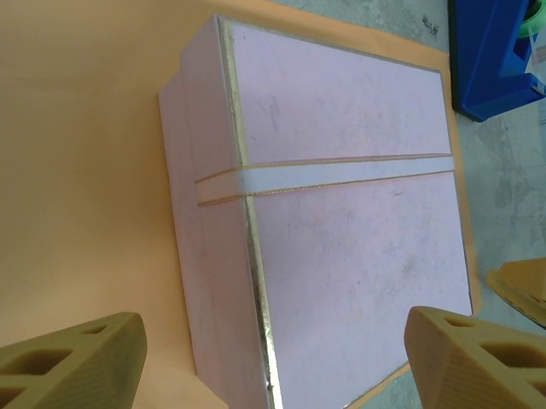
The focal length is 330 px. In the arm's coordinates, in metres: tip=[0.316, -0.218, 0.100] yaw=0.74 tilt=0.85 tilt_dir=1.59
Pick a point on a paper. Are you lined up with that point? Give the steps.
Paper: pixel (86, 170)
Where the gripper would land if lowered straight down: (235, 312)
Error right in the image ≈ -0.039 m
Error up in the image ≈ 0.053 m
Image right, in the arm's axes = (cos(yaw), sin(yaw)) = (cos(0.74), sin(0.74)) = (0.738, 0.674)
Image up, in the arm's axes = (-sin(yaw), cos(yaw)) = (-0.674, 0.738)
Move = error right * image right + error up * image up = -0.039 * (0.738, 0.674) + 0.053 * (-0.674, 0.738) = (-0.065, 0.013) m
Target = tip + move = (0.316, -0.218) + (-0.065, 0.013) = (0.251, -0.205) m
Length of the move = sqrt((-0.065)^2 + 0.013^2) = 0.066 m
Lined up (within 0.02 m)? 0.066 >= 0.02, so no
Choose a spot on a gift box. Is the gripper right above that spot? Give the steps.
Gift box: pixel (341, 247)
Where the gripper would land if lowered straight down: (235, 312)
Error right in the image ≈ 0.044 m
Error up in the image ≈ 0.022 m
Image right, in the arm's axes = (cos(yaw), sin(yaw)) = (cos(0.74), sin(0.74)) = (0.738, 0.674)
Image up, in the arm's axes = (-sin(yaw), cos(yaw)) = (-0.674, 0.738)
Move = error right * image right + error up * image up = 0.044 * (0.738, 0.674) + 0.022 * (-0.674, 0.738) = (0.018, 0.046) m
Target = tip + move = (0.316, -0.218) + (0.018, 0.046) = (0.334, -0.172) m
Length of the move = sqrt(0.018^2 + 0.046^2) = 0.049 m
Lined up (within 0.02 m)? 0.049 >= 0.02, so no
